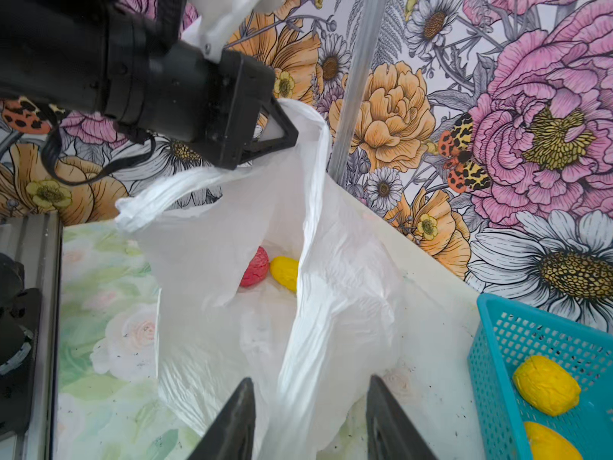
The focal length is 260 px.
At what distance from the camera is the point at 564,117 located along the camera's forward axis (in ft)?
1.426

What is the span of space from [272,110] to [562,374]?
49.3 centimetres

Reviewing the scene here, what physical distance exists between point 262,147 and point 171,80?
0.084 m

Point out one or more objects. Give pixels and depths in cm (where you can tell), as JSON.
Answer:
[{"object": "table", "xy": [109, 279], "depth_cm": 42.8}, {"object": "plastic bag", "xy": [209, 259]}, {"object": "yellow fruit", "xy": [286, 272], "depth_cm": 46.5}, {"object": "reddish fruit", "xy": [255, 265]}]

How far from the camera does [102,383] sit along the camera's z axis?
0.308m

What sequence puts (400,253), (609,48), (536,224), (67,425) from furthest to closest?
(400,253) > (536,224) > (609,48) > (67,425)

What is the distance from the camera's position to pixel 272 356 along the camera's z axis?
36.9cm

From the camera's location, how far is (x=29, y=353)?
1.037 feet

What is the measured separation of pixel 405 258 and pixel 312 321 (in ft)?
1.674

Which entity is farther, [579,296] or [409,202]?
[409,202]

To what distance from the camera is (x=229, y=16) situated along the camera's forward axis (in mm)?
171

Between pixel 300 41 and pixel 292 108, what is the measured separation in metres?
0.500

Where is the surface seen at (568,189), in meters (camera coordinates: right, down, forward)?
(0.453, -0.065, 0.441)

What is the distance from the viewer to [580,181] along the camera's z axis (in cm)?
42.8

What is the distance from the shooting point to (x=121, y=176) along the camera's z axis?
566 millimetres

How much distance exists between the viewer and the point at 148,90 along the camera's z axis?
0.496ft

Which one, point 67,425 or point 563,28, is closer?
point 67,425

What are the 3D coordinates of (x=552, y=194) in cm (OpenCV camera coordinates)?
(44.3, -6.0, 45.8)
